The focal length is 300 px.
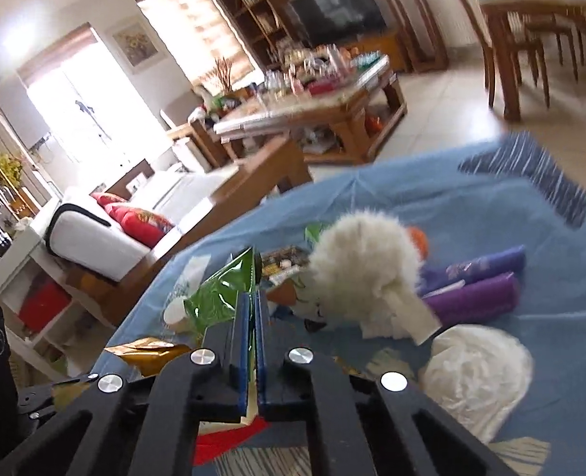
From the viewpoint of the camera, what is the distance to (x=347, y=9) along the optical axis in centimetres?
252.0

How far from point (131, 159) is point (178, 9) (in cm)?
224.8

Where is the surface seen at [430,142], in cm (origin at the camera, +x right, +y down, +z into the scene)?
(85.4, -56.6, 159.6)

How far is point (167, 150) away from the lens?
331.0 centimetres

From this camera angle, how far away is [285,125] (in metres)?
1.857

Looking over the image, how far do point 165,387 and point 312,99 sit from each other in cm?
187.5

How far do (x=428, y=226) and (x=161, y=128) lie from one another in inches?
145.04

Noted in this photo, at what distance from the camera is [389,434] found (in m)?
0.057

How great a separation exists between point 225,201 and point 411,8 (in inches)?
114.26

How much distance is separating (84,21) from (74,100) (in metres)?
1.095

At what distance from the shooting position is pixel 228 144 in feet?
8.440

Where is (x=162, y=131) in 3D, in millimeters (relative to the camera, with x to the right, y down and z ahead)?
(-1577, -1327, 3216)

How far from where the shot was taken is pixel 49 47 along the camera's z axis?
194.9cm

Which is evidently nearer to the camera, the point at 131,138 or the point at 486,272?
the point at 486,272

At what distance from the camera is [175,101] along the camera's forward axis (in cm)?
318.1

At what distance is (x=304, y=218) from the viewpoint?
0.303 m

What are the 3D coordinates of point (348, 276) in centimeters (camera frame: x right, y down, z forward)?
(3.3, 2.3, 17.4)

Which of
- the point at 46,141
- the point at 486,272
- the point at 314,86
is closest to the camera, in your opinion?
the point at 486,272

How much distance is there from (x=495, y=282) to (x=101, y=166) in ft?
11.790

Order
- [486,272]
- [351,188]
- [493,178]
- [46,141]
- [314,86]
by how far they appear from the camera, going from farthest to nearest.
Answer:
[46,141] > [314,86] > [351,188] > [493,178] > [486,272]

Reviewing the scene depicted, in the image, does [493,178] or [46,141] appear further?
[46,141]

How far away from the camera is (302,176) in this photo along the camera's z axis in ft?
3.624

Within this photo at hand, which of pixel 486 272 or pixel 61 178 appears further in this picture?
pixel 61 178
